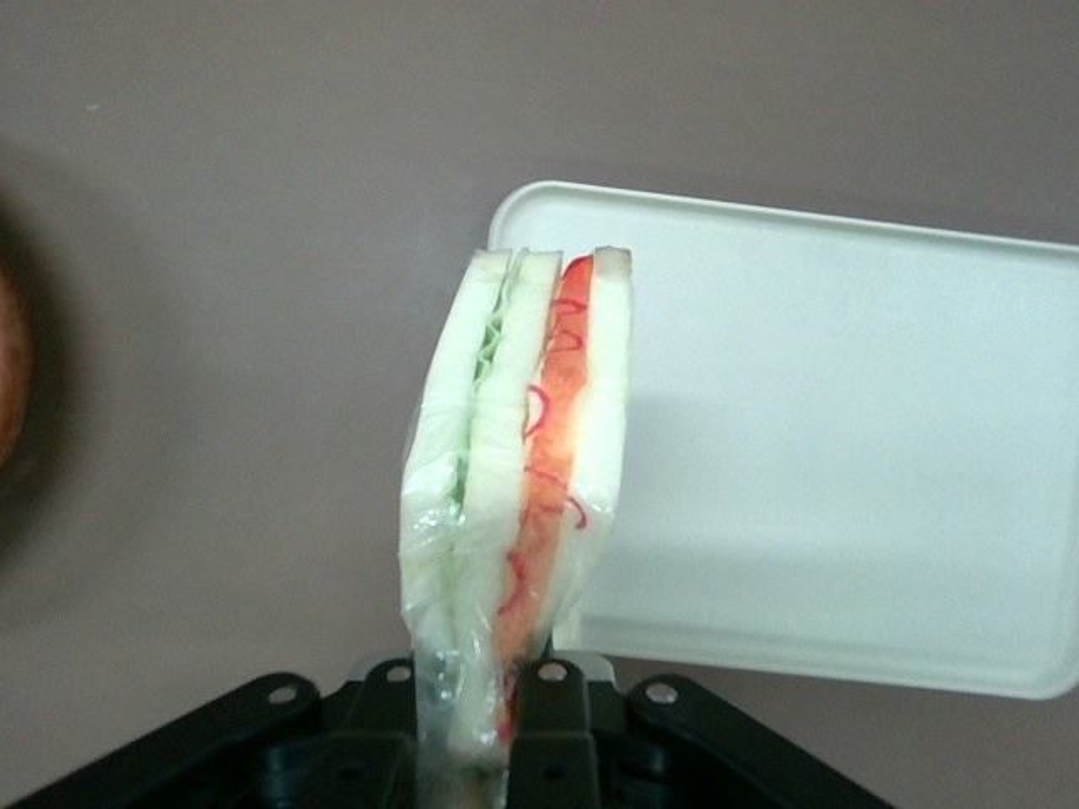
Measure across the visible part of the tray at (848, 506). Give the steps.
True size ≈ 27.0 cm
Edge pixels: (761, 670), (809, 214)
Apparent size = √((809 − 761)² + (670 − 214)²) = 459 px
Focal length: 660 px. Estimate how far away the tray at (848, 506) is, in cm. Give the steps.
Distance = focal length × true size / apparent size = 660 × 27.0 / 459 = 38.8 cm
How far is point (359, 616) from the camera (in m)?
0.387
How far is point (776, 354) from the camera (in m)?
0.382
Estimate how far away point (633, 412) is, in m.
0.382
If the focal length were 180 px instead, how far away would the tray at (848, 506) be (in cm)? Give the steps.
Distance = focal length × true size / apparent size = 180 × 27.0 / 459 = 10.6 cm
